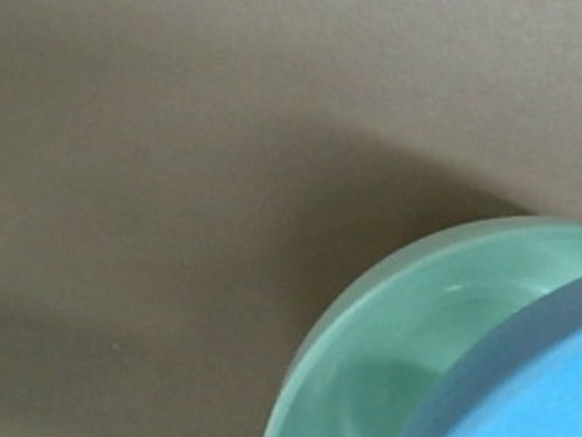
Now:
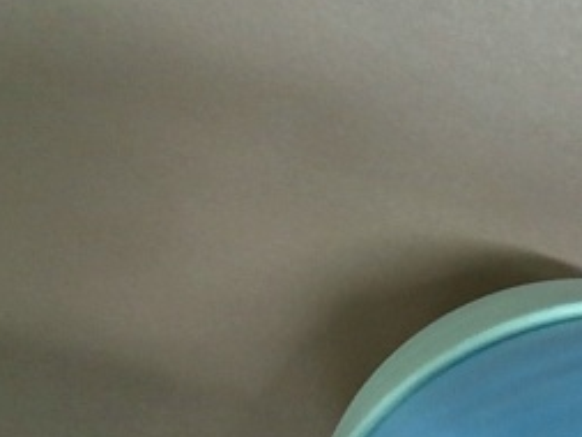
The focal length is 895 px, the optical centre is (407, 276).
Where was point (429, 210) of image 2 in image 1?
[387, 164]
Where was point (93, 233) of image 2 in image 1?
[68, 179]
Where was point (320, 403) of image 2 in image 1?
[284, 346]
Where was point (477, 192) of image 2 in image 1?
[433, 148]
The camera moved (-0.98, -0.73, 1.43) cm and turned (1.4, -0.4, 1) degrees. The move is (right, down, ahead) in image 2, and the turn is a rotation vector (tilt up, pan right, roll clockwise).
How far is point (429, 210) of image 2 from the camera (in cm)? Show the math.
Match in image 1: (387, 164)
Lens distortion: small
With the camera's turn undone = (387, 164) rotated by (-1.4, 0.4, -1) degrees = (392, 186)
Disparity in x = 392 - 429 = -37 px
Pixels from centre = 392 - 407 = -15 px
Depth = (focal length * move right - pixels from centre * move ahead) / disparity = (895 * (-0.98) - (-15) * 1.43) / (-37) = (-877.1 - (-21.45)) / (-37) = -855.65 / (-37) = 23.1 cm
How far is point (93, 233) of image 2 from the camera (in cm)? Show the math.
Match in image 1: (68, 179)
Lens distortion: small
With the camera's turn undone = (68, 179) rotated by (-1.4, 0.4, -1) degrees = (74, 207)
Disparity in y = 207 - 233 = -26 px
Pixels from centre = 207 - 276 = -69 px
Depth = (focal length * move down - pixels from centre * move ahead) / disparity = (895 * (-0.73) - (-69) * 1.43) / (-26) = (-653.35 - (-98.67)) / (-26) = -554.68 / (-26) = 21.3 cm
